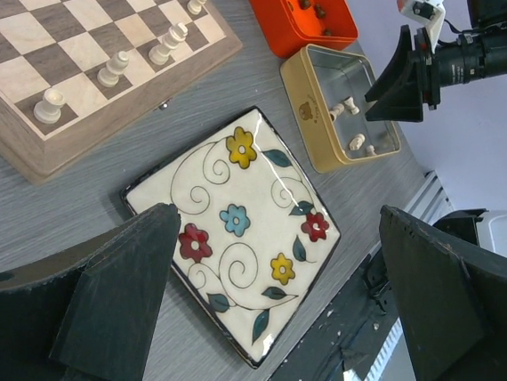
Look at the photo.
[request] Distance from the end of the fingers to the orange tray at [289, 29], please. A rough figure will do.
[reply] Approximately 412 mm
[request] Give me the side offset to the board at [77, 9], measured from the fingertips. A rough figure will do.
[reply] Left 181 mm
[request] If the gripper were to line up with the pale pawn at [48, 109], would it shift left or right?
[reply] Left
